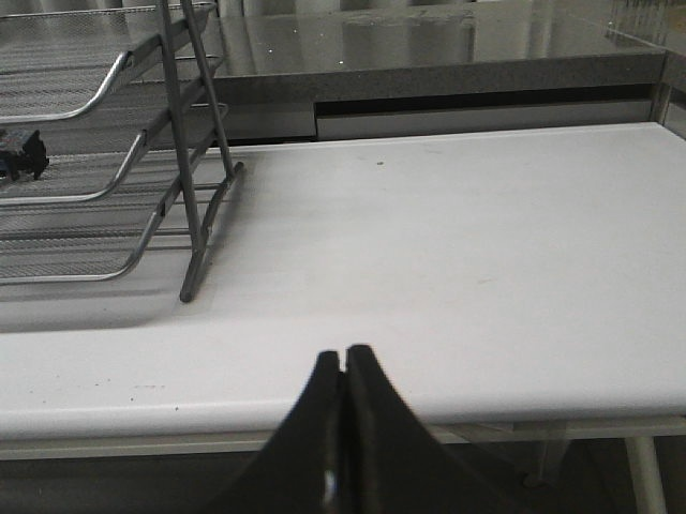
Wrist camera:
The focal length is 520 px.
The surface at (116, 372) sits 15.0 inches from the camera.
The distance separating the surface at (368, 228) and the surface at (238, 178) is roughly 8.5 inches.
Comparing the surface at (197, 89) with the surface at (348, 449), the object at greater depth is the surface at (197, 89).
